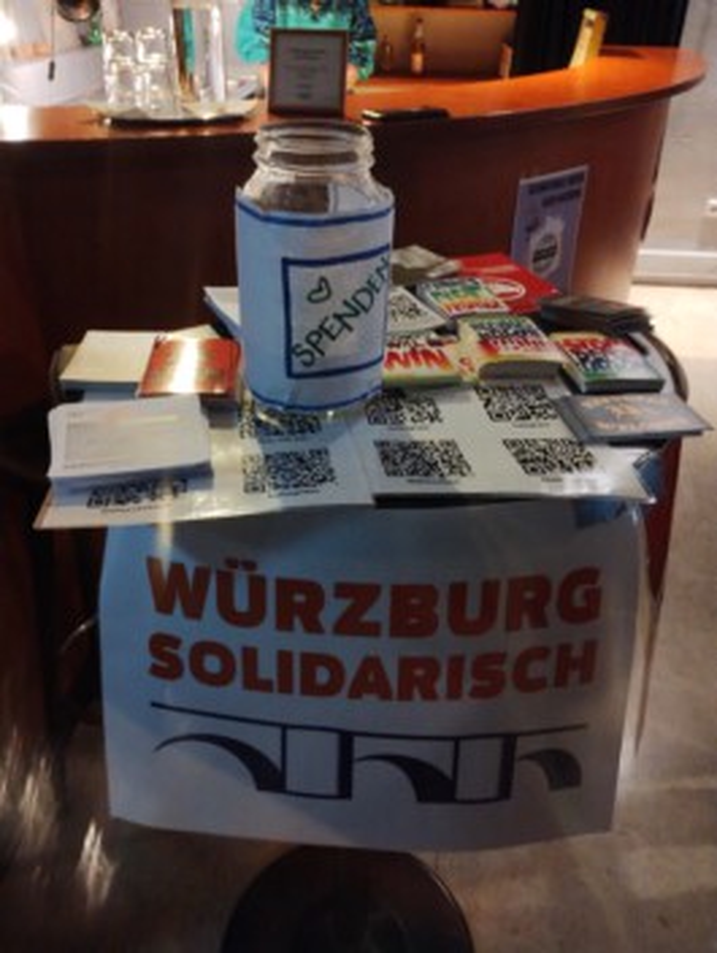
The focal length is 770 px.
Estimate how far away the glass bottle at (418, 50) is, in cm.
364.0
